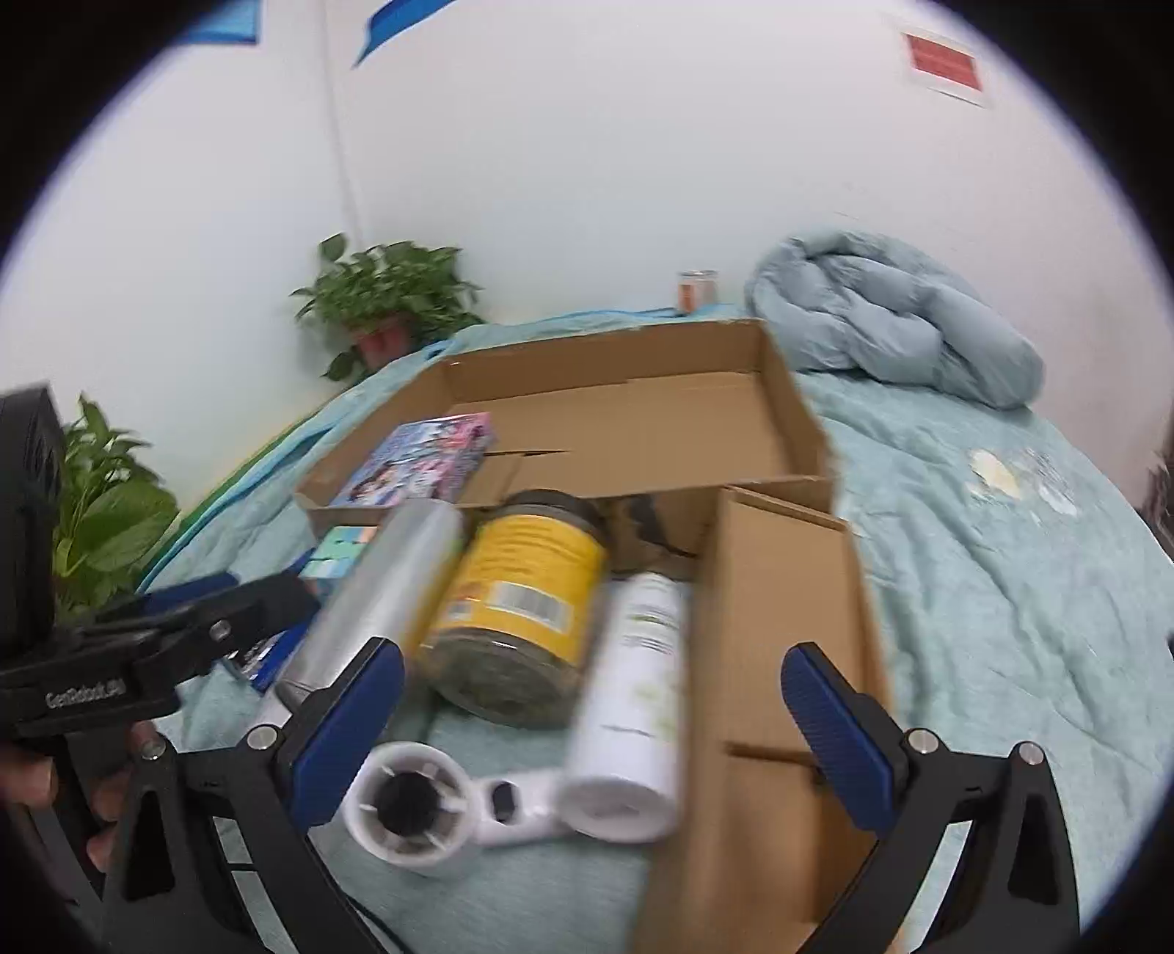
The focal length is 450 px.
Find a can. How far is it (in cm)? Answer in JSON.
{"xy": [503, 650], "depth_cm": 17.1}
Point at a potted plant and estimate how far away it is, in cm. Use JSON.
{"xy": [397, 299], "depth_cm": 77.2}
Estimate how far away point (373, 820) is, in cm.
12.9
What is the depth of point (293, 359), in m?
0.771
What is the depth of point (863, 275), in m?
0.434
